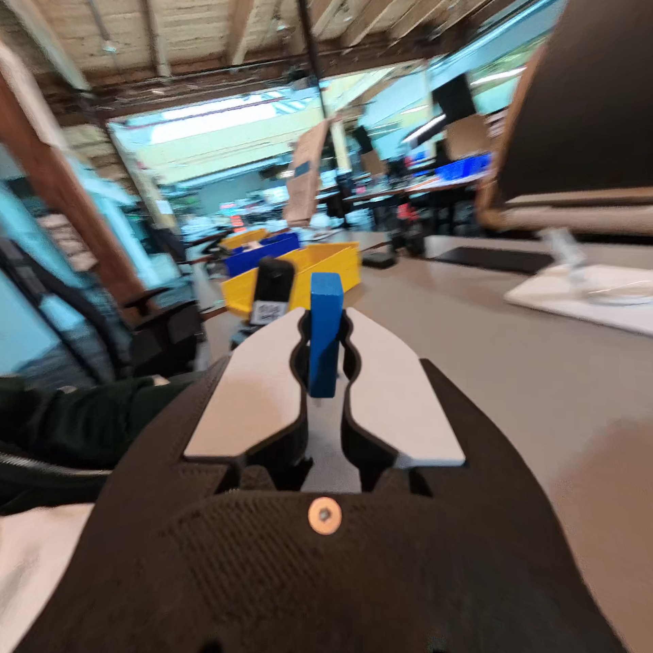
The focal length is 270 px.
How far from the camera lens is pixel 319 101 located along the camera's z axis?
1.540 metres

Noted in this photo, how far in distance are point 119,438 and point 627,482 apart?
489 mm

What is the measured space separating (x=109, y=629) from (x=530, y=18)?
26.830 ft

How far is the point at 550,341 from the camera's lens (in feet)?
1.156

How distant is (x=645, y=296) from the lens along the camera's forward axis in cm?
36.1

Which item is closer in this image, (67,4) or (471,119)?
(471,119)

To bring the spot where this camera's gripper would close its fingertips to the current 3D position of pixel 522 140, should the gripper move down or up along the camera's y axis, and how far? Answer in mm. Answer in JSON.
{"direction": "up", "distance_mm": 247}

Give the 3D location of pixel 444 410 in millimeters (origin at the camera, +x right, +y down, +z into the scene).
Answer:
(33, 24, 77)

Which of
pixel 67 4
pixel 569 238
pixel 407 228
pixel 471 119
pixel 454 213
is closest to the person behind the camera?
pixel 407 228

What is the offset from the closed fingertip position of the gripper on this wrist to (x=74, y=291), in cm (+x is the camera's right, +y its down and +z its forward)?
(-91.4, -11.8, 84.8)

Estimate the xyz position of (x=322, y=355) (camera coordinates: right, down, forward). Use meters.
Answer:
(-0.002, 0.014, 0.133)

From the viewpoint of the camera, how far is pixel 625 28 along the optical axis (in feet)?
0.954

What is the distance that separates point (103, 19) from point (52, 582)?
574.0cm

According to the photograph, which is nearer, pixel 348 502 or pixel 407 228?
pixel 348 502

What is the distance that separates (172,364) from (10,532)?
3.140ft

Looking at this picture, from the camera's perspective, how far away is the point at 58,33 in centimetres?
339.6

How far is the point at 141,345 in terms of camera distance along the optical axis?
122.9 cm

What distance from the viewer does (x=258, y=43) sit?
471.7 centimetres

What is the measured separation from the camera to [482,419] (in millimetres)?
75

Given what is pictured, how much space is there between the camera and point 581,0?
0.332 metres

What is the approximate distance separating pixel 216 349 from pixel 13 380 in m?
0.303

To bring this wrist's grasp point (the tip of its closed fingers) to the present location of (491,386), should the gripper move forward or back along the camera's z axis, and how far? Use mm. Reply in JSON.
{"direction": "forward", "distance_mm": 170}

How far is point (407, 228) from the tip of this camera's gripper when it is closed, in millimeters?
795

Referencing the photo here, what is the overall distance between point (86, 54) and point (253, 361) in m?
6.365

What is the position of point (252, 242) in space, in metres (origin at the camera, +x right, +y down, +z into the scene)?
(-0.293, -0.333, 1.090)

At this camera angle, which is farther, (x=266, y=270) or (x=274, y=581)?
(x=266, y=270)

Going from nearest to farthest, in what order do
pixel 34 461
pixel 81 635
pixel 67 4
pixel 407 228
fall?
pixel 81 635, pixel 34 461, pixel 407 228, pixel 67 4
